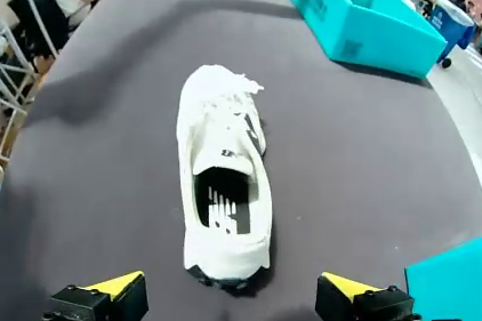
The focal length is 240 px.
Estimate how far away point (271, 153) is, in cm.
32.0
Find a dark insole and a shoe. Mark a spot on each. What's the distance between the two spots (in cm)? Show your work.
Dark insole: at (222, 200), depth ≈ 24.8 cm
Shoe: at (222, 176), depth ≈ 25.7 cm
Gap across the image ≈ 2.5 cm
Depth gap = 25.7 − 24.8 = 0.9 cm
Total distance = √(gap across the image² + depth gap²) = √(2.5² + 0.9²) = 2.7 cm
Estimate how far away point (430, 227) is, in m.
0.280
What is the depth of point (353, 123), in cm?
35.0
